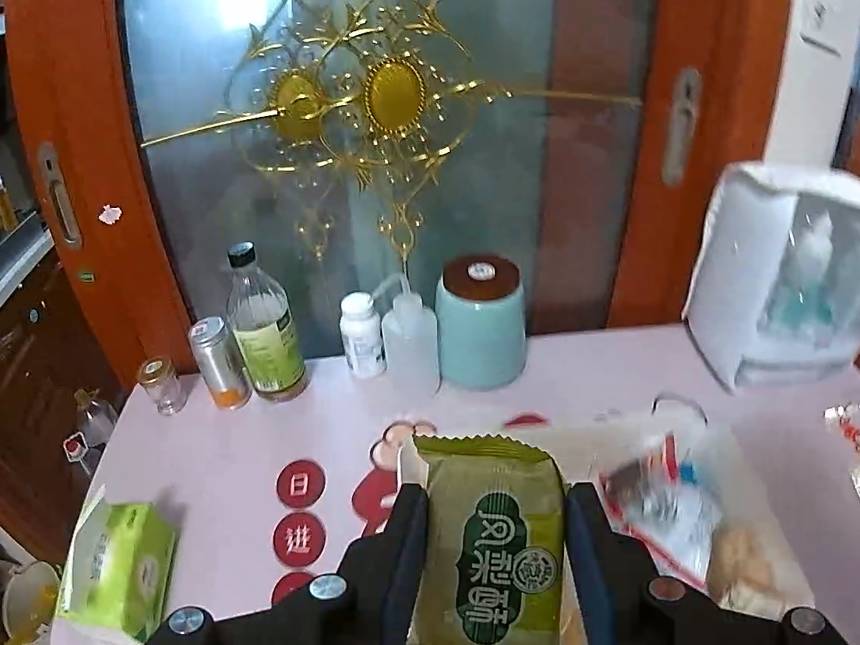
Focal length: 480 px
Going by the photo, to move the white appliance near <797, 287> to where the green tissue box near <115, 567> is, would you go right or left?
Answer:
left
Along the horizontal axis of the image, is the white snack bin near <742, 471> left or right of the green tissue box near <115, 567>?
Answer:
right
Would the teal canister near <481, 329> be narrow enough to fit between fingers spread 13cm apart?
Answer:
yes
